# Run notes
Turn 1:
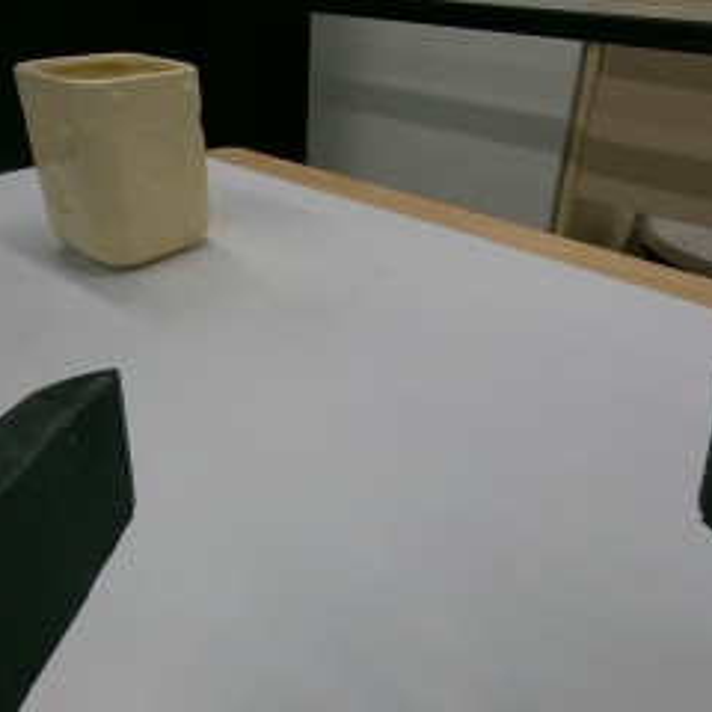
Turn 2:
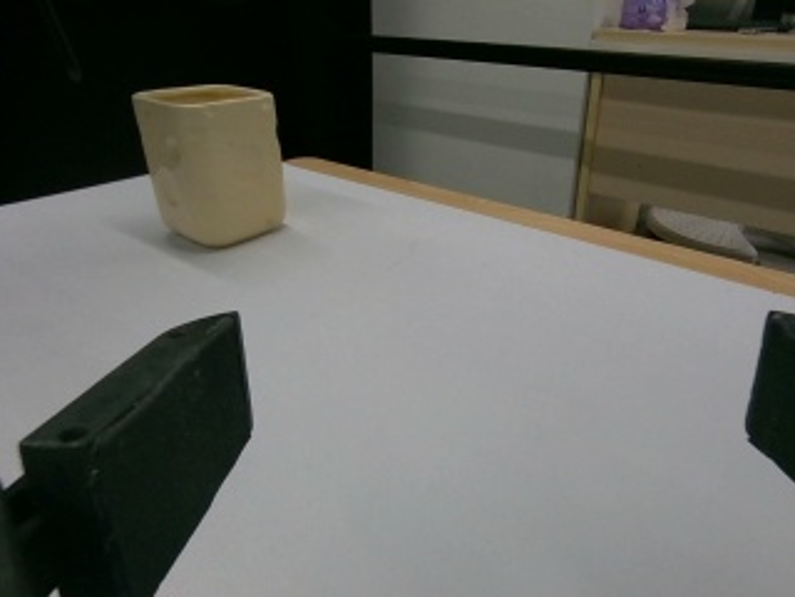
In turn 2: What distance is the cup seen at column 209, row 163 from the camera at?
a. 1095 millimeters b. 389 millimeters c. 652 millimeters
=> b.
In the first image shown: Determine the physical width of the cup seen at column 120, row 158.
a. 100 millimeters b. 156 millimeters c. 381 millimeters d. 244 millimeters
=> a.
